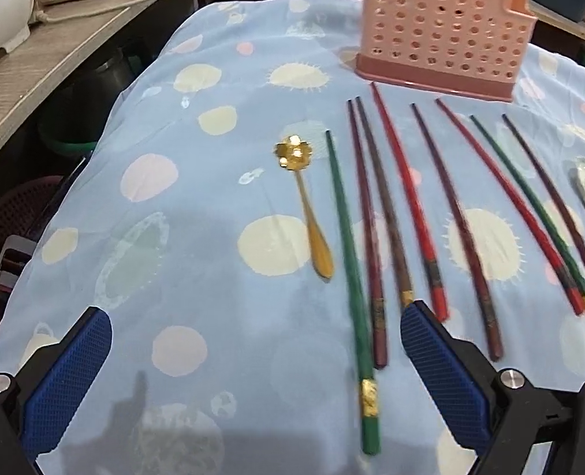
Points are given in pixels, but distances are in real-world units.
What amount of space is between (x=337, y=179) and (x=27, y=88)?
0.29 metres

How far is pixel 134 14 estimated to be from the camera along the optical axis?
357 mm

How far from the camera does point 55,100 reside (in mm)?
500

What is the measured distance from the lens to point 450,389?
0.08m

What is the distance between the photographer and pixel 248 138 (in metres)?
0.28

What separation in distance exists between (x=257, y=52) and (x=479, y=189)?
27.7cm

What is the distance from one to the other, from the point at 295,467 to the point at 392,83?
1.122 ft

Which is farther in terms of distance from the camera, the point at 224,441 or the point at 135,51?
the point at 135,51

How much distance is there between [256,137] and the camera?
0.28 meters

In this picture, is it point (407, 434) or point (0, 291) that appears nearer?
point (407, 434)

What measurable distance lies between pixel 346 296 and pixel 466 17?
0.910 ft

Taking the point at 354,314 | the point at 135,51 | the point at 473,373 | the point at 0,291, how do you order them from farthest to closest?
the point at 135,51 > the point at 0,291 > the point at 354,314 > the point at 473,373

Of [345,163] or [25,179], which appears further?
[25,179]

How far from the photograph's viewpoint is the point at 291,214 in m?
0.24

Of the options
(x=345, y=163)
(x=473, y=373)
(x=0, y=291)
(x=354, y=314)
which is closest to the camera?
(x=473, y=373)

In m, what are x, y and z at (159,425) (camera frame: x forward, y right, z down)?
(0.155, -0.064, 0.098)

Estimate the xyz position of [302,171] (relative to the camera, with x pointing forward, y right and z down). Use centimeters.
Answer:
(26.0, 0.8, -4.8)

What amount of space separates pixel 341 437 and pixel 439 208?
6.61 inches

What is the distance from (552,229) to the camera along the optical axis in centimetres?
22.8

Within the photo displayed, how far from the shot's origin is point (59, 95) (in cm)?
49.3

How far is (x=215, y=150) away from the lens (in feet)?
0.89

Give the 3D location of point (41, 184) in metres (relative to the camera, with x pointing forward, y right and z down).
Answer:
(0.500, -0.433, -0.084)

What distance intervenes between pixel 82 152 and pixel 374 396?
56.9cm
